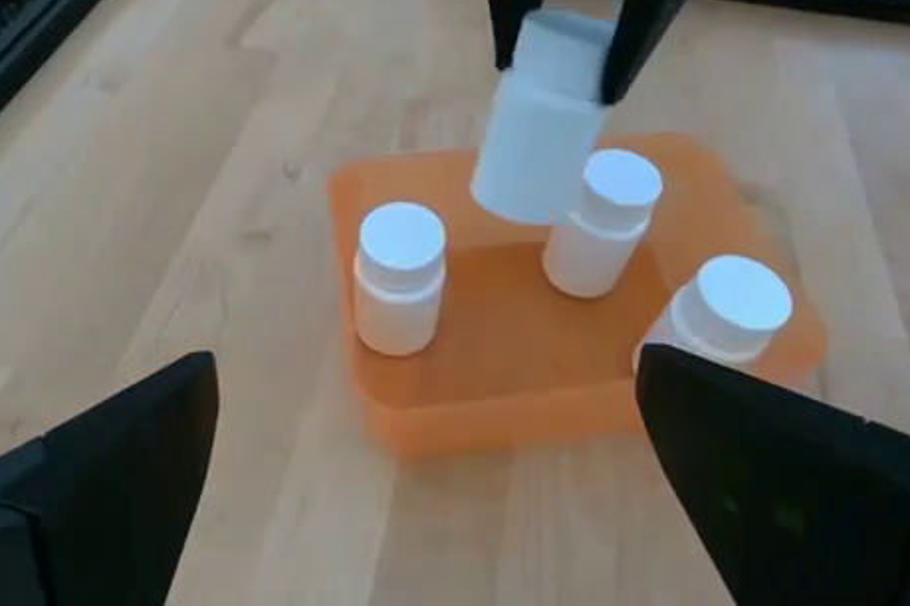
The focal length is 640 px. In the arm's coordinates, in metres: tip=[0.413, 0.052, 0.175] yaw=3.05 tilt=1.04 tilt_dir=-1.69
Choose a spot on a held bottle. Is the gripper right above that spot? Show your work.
Held bottle: pixel (538, 143)
Going straight down, the gripper lands at: (376, 598)
Error right in the image ≈ 0.050 m
Error up in the image ≈ 0.112 m
Image right, in the arm's axes = (cos(yaw), sin(yaw)) = (cos(3.05), sin(3.05)) = (-0.996, 0.091)
Image up, in the arm's axes = (-sin(yaw), cos(yaw)) = (-0.091, -0.996)
Move = error right · image right + error up · image up = 0.050 · (-0.996, 0.091) + 0.112 · (-0.091, -0.996) = (-0.060, -0.107) m
Goal = tip + move = (0.413, 0.052) + (-0.060, -0.107) = (0.353, -0.055) m
Distance to move = √((-0.060)² + (-0.107)²) = 0.123 m
Lined up (within 0.02 m)? 0.123 ≥ 0.02, so no
